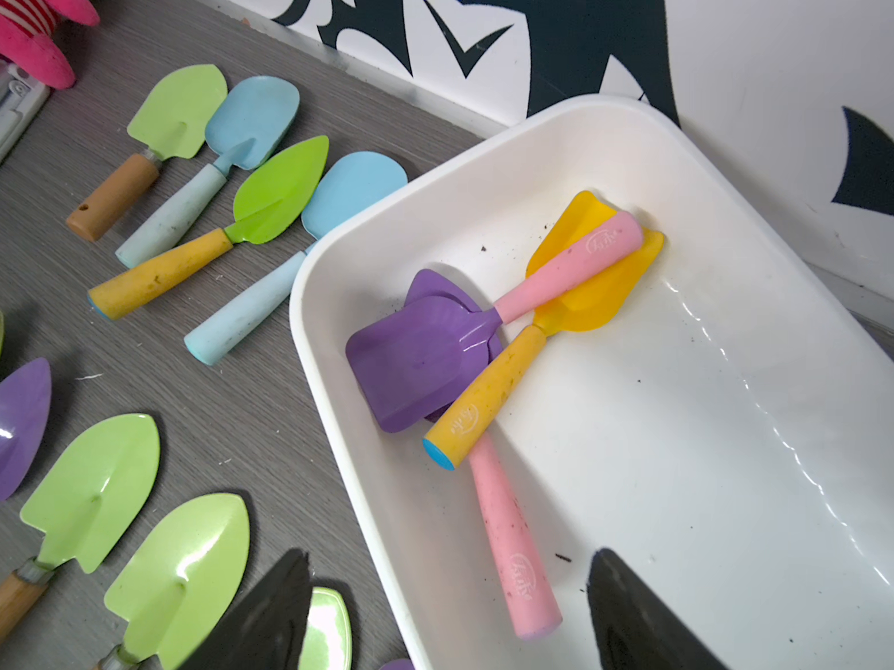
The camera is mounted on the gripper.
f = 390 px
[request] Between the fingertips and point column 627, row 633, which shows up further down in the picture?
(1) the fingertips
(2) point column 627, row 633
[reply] 2
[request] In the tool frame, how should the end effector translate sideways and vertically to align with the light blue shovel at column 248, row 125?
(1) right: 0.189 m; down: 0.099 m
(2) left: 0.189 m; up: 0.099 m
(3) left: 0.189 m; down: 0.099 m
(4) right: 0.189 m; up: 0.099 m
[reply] 2
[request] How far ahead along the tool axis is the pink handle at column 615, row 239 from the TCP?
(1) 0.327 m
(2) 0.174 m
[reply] 2
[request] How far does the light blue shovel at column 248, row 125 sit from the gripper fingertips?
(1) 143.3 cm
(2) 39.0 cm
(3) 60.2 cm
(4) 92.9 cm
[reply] 2
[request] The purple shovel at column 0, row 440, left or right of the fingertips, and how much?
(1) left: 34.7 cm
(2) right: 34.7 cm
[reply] 1
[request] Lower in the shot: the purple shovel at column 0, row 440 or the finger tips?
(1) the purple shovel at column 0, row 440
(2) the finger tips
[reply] 2
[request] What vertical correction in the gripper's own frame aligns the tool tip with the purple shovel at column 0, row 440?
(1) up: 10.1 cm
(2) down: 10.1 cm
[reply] 2
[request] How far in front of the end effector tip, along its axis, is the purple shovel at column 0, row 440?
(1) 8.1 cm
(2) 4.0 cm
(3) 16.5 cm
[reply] 3
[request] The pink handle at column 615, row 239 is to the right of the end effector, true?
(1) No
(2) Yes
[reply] 2
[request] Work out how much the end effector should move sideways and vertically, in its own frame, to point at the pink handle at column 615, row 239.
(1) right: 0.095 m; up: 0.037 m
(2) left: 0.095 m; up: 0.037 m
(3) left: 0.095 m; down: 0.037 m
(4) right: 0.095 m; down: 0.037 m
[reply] 1
